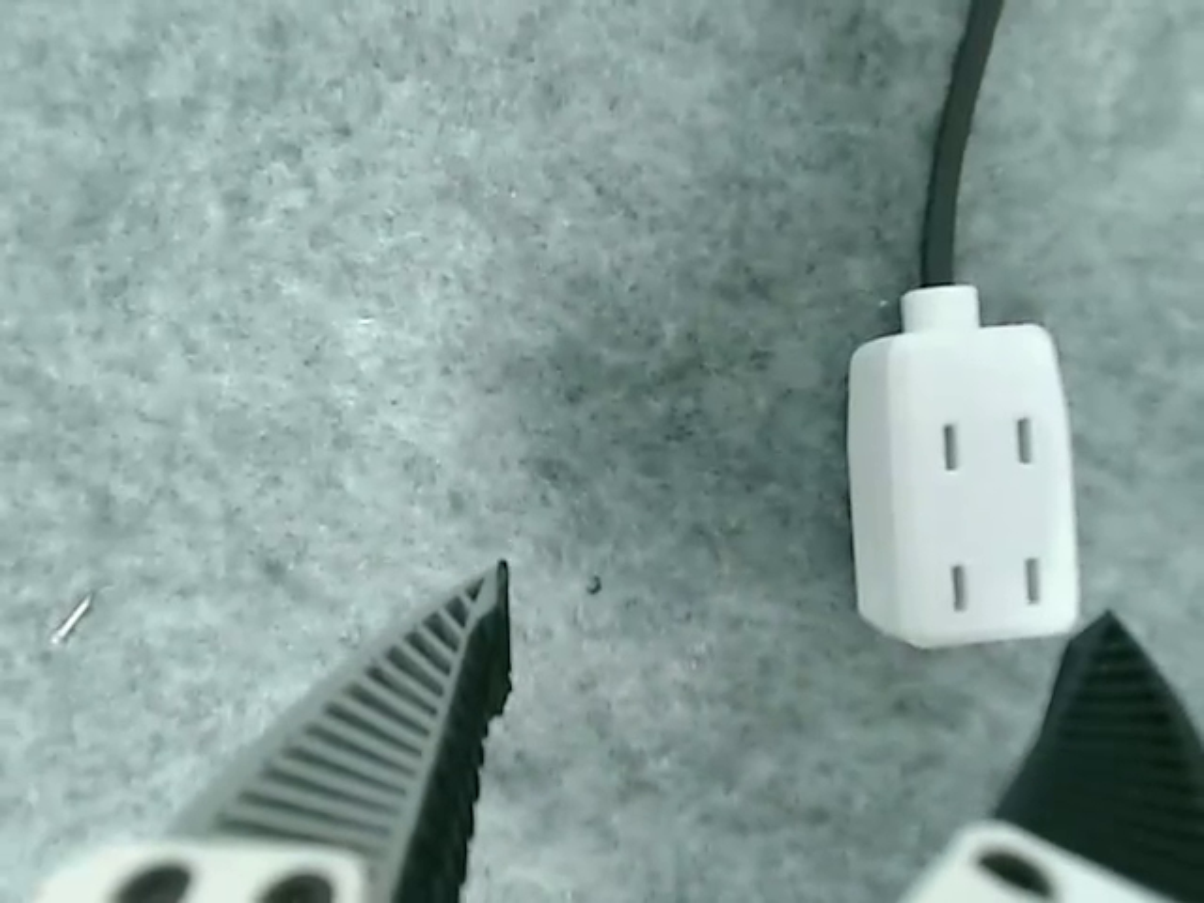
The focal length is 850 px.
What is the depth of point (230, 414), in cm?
14.5
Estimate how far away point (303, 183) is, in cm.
14.0
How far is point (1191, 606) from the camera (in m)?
0.16
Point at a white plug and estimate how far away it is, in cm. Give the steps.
Position in the image: (960, 422)
Opposite edges: (948, 286), (972, 642)
Apparent span = √((972 - 948)² + (642 - 286)²) = 357 px
Real span ≈ 5.6 cm
Distance from the camera = focal length · real span / apparent span = 850 · 5.6 / 357 = 13.3 cm
